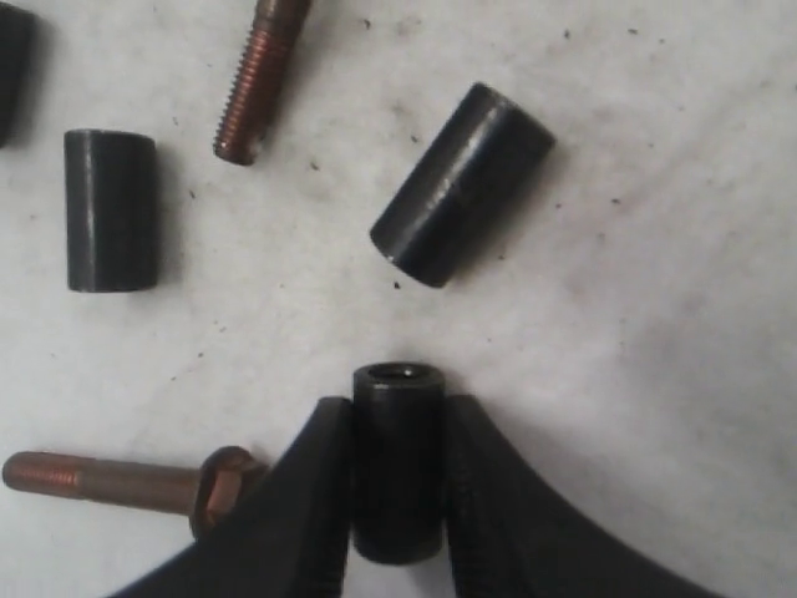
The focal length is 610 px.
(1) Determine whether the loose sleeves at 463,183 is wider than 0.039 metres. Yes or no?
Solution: No.
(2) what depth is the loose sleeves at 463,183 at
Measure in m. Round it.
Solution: 0.10 metres or so.
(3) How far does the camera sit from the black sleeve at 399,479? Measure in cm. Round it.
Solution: Estimated at 11 centimetres.
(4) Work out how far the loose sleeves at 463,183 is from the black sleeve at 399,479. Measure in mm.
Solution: Just about 52 millimetres.
